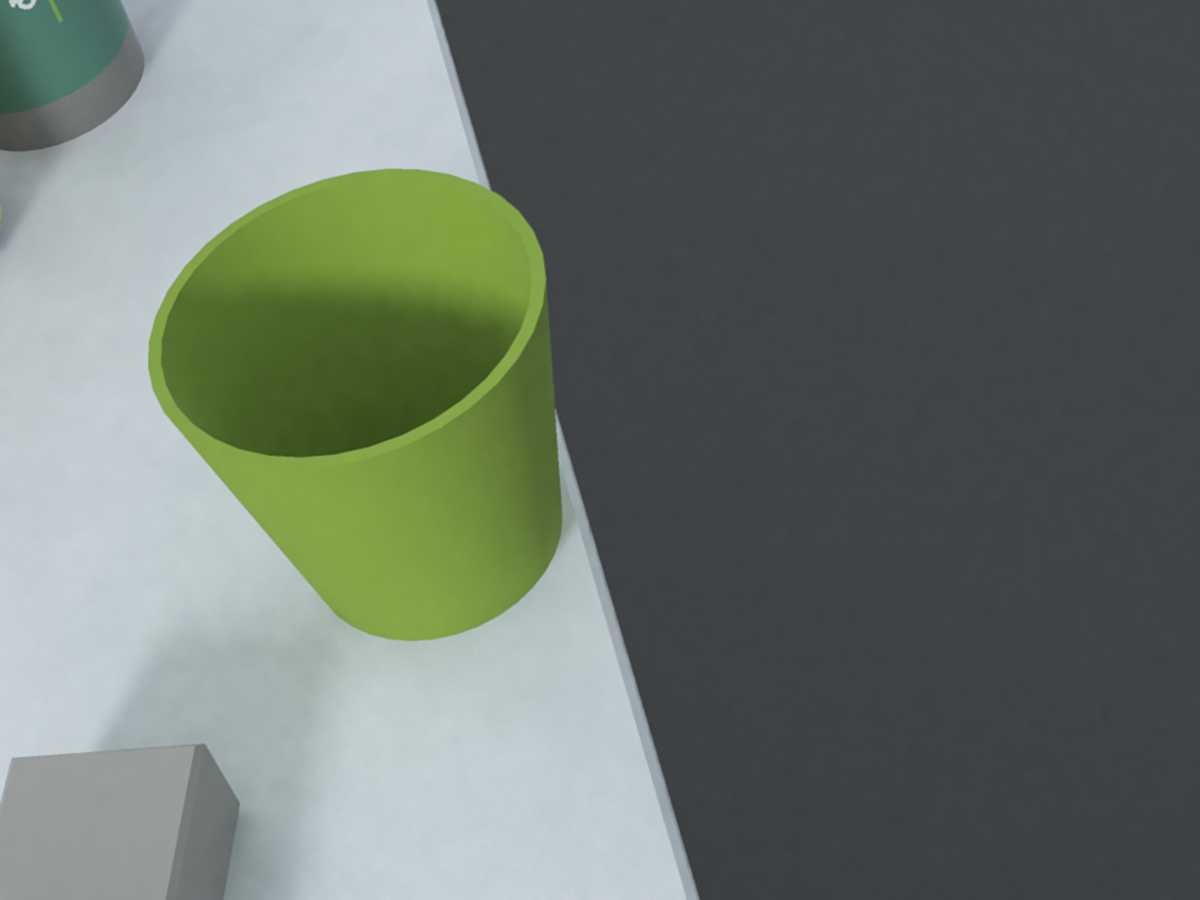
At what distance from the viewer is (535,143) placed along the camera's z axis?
1.698 metres

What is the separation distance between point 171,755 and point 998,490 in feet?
3.159

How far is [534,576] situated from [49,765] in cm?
11.8

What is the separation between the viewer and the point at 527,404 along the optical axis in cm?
50.1

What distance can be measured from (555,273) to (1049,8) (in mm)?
411

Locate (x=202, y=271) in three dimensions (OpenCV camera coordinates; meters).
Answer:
(-0.090, -0.040, 0.527)

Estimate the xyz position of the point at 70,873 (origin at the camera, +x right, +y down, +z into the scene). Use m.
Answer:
(-0.111, 0.088, 0.488)

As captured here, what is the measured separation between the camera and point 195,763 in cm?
50.1

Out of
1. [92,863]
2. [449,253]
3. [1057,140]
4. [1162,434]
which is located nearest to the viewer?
[92,863]

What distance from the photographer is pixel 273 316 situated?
54.5 centimetres

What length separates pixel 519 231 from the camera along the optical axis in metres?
0.512

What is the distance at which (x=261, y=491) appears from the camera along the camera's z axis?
1.619 ft

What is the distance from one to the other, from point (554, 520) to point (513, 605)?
0.022 metres

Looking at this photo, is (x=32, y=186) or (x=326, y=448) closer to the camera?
(x=326, y=448)

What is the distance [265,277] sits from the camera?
0.540 m

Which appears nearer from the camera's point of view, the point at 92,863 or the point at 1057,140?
the point at 92,863

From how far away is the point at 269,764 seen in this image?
531mm
